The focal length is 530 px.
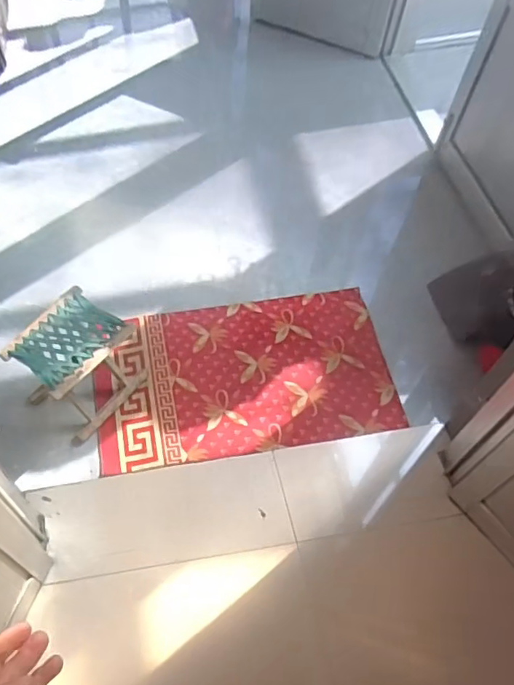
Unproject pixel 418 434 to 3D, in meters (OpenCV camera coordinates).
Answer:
(0.459, 0.288, 1.637)

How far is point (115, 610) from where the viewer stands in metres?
1.172

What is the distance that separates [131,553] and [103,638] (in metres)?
0.219

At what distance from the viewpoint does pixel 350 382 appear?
173.3cm

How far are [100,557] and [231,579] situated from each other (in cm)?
34.1

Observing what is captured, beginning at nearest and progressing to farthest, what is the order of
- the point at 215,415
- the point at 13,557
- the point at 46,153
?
the point at 13,557
the point at 215,415
the point at 46,153

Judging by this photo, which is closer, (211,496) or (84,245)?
(211,496)

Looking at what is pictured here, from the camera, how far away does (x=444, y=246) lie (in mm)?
2411

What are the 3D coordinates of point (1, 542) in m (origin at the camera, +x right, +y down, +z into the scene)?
(-0.524, 0.405, 0.971)

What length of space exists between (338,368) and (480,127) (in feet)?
3.355

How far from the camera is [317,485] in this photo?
1.445 meters

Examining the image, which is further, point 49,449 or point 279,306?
point 279,306

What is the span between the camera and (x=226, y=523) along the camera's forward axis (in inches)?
53.23

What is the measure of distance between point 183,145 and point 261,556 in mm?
1856

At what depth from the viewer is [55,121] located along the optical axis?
256.2cm

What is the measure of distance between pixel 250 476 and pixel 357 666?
0.542 meters

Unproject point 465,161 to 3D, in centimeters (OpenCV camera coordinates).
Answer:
(71.8, -60.1, 228.2)

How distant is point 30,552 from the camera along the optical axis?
3.628 feet

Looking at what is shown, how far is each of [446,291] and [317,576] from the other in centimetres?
113.0

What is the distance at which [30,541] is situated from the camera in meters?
1.094

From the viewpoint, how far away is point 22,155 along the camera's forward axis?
7.805 feet

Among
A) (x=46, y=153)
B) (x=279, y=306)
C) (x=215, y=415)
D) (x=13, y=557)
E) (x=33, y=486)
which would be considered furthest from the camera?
(x=46, y=153)

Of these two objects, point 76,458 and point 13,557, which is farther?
point 76,458
